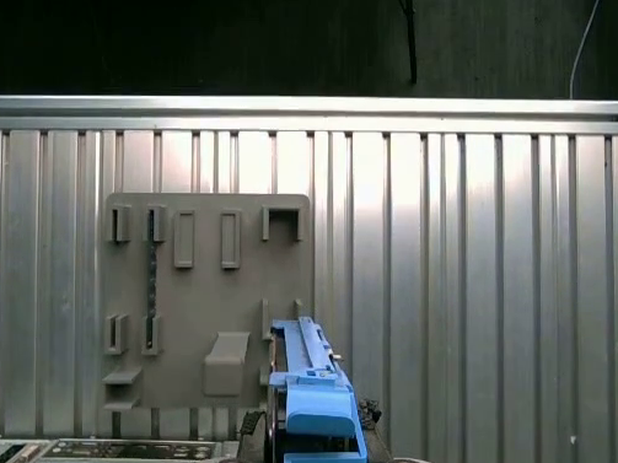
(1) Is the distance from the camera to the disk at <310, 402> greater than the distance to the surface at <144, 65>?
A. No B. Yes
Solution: A.
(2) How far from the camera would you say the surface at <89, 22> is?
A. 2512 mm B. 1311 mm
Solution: B.
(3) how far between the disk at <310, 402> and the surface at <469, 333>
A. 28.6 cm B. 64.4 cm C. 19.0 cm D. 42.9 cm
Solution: D.
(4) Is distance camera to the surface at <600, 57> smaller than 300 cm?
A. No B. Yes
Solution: B.
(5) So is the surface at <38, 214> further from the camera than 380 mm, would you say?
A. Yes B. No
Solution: A.
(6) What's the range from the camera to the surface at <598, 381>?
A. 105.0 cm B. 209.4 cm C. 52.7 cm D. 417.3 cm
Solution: C.
